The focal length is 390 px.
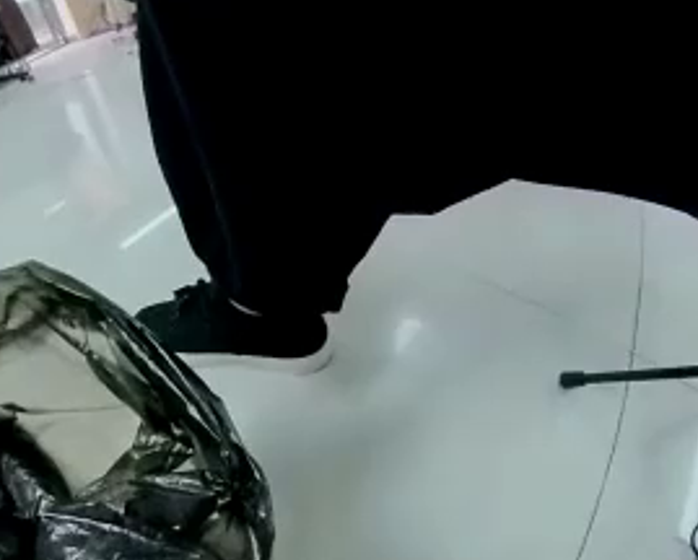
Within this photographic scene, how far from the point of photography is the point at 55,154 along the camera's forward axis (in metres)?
1.168

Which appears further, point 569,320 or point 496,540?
point 569,320

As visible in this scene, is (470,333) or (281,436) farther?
(470,333)

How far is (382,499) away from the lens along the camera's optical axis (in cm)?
37.9

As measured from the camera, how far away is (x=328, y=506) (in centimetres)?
37.0

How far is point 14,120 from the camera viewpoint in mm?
1718

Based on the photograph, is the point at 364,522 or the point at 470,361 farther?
the point at 470,361

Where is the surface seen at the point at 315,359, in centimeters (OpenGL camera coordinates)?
(-4.0, -9.7, -48.4)

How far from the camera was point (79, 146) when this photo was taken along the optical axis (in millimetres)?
1181

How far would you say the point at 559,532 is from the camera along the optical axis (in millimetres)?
353

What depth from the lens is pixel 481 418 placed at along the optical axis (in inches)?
17.93

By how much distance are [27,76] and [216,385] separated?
3.915 meters

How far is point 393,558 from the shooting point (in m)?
0.332

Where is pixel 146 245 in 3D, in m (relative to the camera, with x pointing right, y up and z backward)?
(-0.382, 0.084, -0.709)

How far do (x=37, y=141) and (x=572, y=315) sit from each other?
6.084ft

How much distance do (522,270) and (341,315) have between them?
31.3 cm

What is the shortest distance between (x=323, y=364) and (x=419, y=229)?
13.34 inches

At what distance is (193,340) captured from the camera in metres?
0.463

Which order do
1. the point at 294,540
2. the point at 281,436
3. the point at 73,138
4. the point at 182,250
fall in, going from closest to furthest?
the point at 294,540
the point at 281,436
the point at 182,250
the point at 73,138

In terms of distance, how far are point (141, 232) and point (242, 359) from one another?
17.36 inches

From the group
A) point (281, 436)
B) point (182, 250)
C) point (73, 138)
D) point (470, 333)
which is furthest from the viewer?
point (73, 138)

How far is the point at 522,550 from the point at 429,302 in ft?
1.166

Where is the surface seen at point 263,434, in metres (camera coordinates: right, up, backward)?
(-0.098, -0.181, -0.431)
